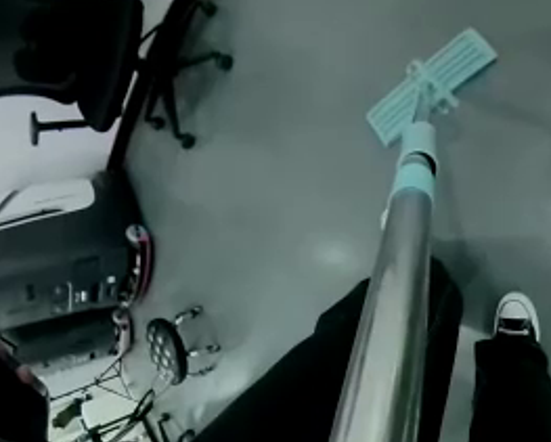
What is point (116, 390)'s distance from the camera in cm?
253.0

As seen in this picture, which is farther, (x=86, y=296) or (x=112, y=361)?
(x=112, y=361)

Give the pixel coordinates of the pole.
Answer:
(384, 321)

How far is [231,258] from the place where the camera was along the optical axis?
136.7 cm

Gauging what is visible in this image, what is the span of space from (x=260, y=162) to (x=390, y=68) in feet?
1.81

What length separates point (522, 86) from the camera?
61.1 centimetres

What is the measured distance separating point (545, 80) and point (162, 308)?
205.0 centimetres

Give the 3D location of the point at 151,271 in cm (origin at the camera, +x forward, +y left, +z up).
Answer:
(196.6, 76.7, -27.7)

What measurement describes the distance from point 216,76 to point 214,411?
5.499ft

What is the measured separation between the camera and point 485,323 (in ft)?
2.06

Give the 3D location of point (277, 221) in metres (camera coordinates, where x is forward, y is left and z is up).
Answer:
(1.163, -0.007, 0.001)

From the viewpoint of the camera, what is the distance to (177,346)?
1.39 metres

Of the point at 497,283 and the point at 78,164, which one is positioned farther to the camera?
the point at 78,164

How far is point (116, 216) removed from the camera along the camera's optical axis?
76.14 inches

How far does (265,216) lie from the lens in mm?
1211

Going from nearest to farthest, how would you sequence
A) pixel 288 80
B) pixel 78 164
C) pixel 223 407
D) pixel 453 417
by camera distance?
pixel 453 417, pixel 288 80, pixel 223 407, pixel 78 164

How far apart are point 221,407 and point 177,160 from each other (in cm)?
131.1

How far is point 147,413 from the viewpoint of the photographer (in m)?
2.47
